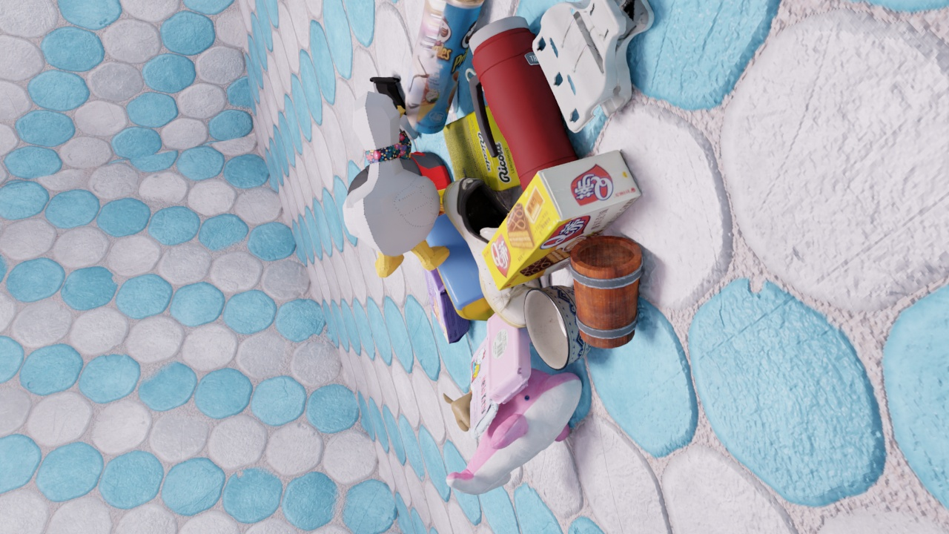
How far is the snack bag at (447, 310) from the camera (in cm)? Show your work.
Edge pixels: (424, 271), (459, 340)
Physical span ≈ 14.9 cm
Apparent span = sqrt((459 - 424)^2 + (340 - 271)^2) = 77 px
Focal length ≈ 680 px
Distance = focal length * physical span / apparent span = 680 * 14.9 / 77 = 131.6 cm
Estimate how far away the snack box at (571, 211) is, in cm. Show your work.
Edge pixels: (486, 264), (624, 159)
Physical span ≈ 21.2 cm
Apparent span = sqrt((624 - 486)^2 + (264 - 159)^2) = 173 px
Distance = focal length * physical span / apparent span = 680 * 21.2 / 173 = 83.3 cm
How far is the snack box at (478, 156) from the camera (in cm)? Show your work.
Edge pixels: (471, 112), (500, 191)
Physical span ≈ 13.0 cm
Apparent span = sqrt((500 - 471)^2 + (191 - 112)^2) = 84 px
Distance = focal length * physical span / apparent span = 680 * 13.0 / 84 = 105.2 cm
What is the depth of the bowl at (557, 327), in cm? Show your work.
Edge pixels: (541, 287), (564, 367)
Physical span ≈ 11.4 cm
Apparent span = sqrt((564 - 541)^2 + (367 - 287)^2) = 83 px
Distance = focal length * physical span / apparent span = 680 * 11.4 / 83 = 93.4 cm
